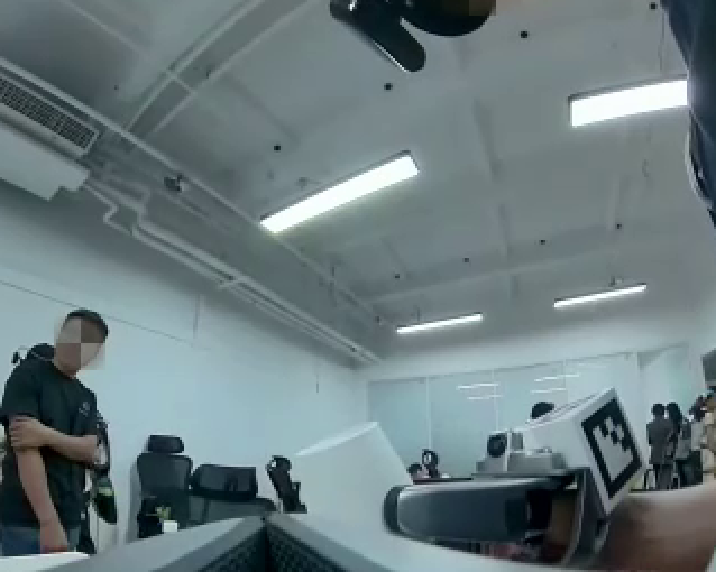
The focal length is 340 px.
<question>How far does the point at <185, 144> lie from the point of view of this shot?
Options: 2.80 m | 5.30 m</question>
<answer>2.80 m</answer>
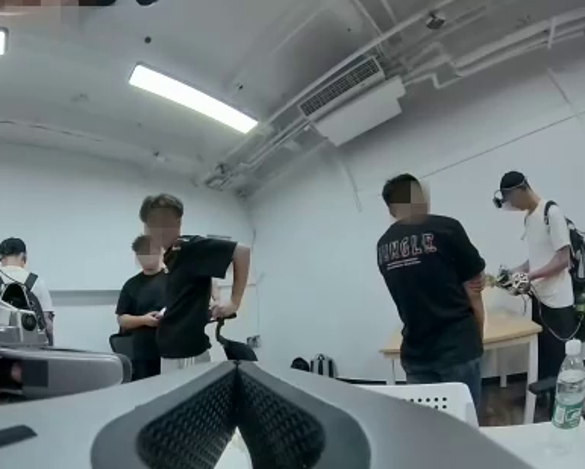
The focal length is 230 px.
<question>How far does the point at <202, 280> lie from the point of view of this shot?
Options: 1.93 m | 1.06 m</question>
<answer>1.06 m</answer>
